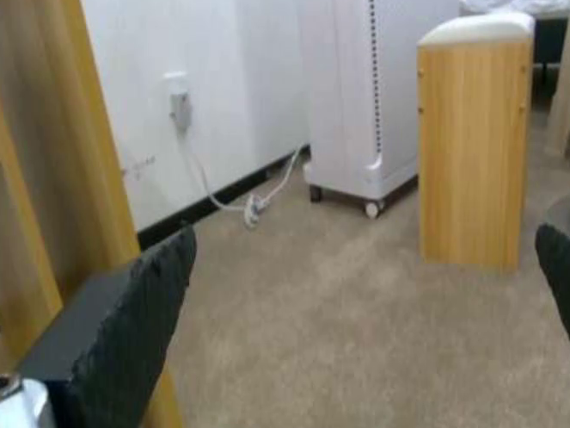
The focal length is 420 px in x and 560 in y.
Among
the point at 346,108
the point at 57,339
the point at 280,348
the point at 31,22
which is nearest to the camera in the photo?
the point at 57,339

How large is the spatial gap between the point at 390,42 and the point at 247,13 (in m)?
0.640

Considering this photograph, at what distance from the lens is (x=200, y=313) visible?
1045 millimetres

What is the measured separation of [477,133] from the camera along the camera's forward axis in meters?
0.917

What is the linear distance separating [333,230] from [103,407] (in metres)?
1.238

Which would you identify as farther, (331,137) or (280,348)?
(331,137)

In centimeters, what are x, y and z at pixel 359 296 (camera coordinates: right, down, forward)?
(18.2, 15.0, 99.3)

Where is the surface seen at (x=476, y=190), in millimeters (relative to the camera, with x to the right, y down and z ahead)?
(456, -42, 951)

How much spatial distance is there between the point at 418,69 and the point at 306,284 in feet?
1.575

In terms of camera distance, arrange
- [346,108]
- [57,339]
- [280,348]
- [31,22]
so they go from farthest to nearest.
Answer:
[346,108] → [280,348] → [31,22] → [57,339]

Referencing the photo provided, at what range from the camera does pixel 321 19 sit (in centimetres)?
127.7

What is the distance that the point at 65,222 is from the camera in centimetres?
75.2

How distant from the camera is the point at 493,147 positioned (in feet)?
2.967

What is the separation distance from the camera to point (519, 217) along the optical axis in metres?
0.920

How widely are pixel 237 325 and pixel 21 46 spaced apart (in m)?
0.560

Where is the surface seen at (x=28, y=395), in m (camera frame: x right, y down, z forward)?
(-0.043, 0.023, 0.074)

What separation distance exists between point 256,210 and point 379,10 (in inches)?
25.45

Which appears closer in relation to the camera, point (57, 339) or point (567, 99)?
point (57, 339)

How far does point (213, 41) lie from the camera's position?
1553mm

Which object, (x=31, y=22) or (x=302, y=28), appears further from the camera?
(x=302, y=28)

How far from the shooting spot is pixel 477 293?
36.31 inches

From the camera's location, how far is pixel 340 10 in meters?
1.218
